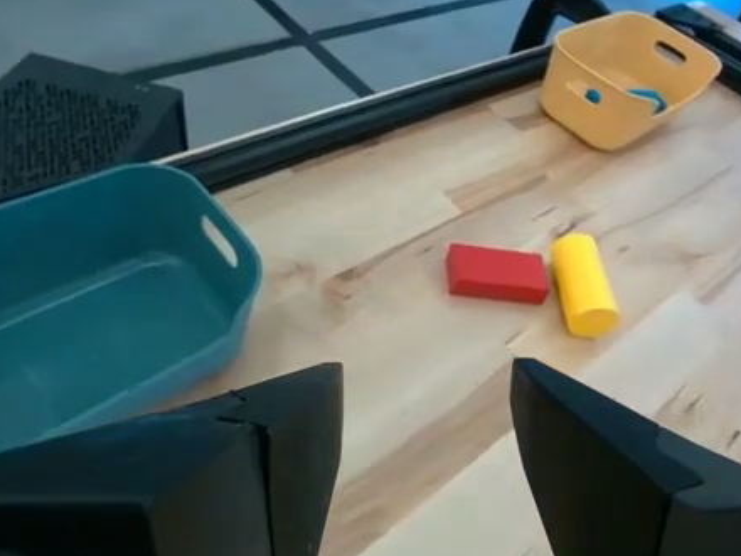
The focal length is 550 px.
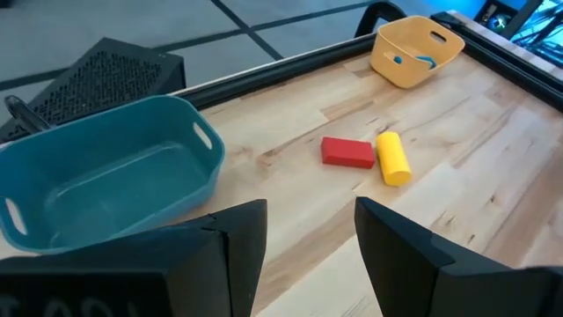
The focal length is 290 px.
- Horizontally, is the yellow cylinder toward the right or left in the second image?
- right
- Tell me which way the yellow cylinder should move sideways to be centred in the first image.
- left
